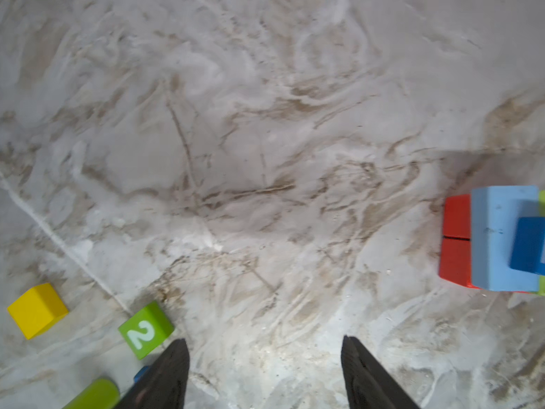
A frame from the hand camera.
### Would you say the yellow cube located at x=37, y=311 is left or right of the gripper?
left

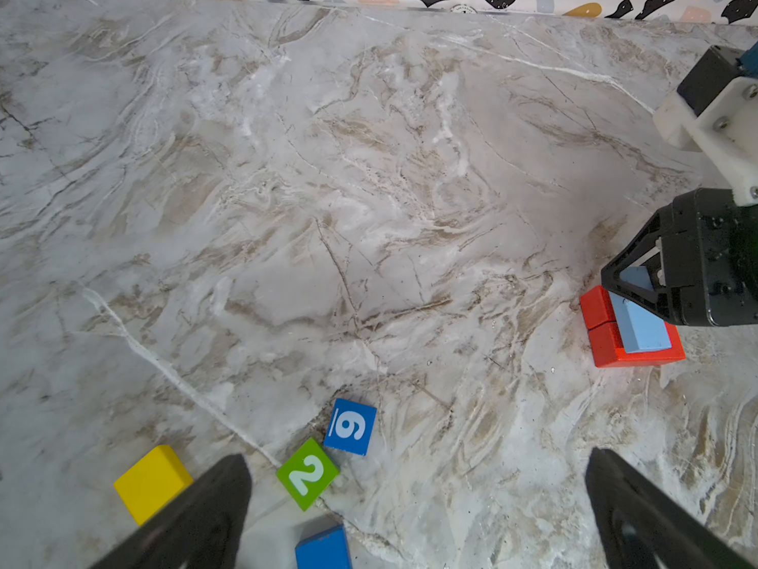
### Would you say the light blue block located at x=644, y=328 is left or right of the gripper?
right

